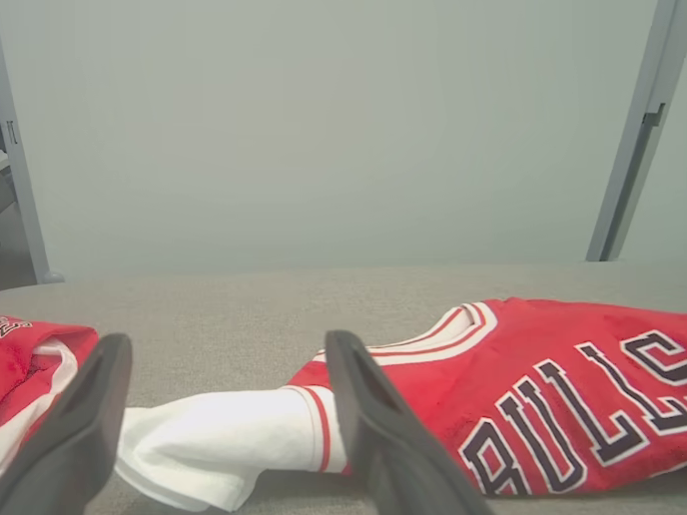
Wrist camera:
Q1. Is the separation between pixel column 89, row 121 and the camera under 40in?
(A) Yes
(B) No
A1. (A)

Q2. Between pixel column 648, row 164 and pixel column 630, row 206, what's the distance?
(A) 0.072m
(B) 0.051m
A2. (A)

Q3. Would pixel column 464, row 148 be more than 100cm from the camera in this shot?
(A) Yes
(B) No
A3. (B)

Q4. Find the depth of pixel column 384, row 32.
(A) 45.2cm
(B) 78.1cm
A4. (B)

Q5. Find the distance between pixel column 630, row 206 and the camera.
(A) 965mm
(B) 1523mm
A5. (A)

